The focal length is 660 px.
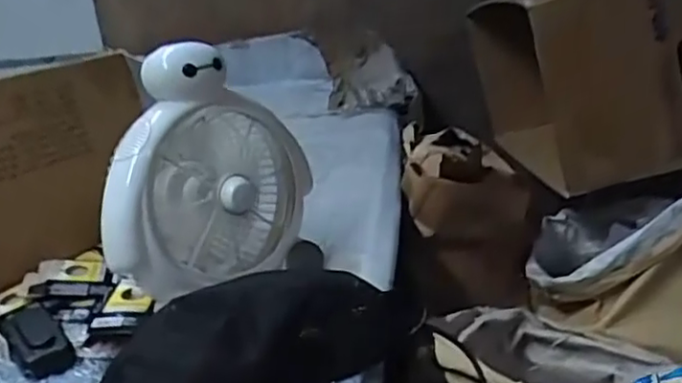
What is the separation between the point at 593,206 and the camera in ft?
3.825

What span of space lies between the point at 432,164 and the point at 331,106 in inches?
16.50

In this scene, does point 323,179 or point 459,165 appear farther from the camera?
point 459,165

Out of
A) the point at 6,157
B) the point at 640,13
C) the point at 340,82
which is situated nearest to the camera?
the point at 6,157

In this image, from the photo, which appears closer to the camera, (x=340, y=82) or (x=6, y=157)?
(x=6, y=157)

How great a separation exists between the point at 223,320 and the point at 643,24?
689mm

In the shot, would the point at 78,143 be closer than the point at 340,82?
Yes

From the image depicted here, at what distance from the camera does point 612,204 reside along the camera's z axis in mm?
1150

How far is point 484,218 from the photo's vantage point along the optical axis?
983mm

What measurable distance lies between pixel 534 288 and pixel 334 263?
0.385 m

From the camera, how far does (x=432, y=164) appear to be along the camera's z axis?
1.157 m

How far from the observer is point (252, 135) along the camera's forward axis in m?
0.760

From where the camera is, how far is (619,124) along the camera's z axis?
3.215ft

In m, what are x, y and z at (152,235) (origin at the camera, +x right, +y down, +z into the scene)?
(-0.184, 0.043, 0.639)

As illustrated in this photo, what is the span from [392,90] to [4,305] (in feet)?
2.919

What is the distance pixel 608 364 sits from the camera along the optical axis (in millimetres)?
907

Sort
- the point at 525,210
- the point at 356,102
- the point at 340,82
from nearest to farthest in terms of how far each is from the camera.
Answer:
1. the point at 525,210
2. the point at 356,102
3. the point at 340,82

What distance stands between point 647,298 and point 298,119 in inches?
31.65

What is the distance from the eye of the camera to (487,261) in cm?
102.4

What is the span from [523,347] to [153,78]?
2.136ft

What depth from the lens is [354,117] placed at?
1395 mm

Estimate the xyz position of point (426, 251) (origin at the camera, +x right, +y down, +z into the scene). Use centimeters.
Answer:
(13.1, 9.2, 100.3)

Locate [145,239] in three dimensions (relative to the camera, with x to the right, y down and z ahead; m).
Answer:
(-0.189, 0.047, 0.633)
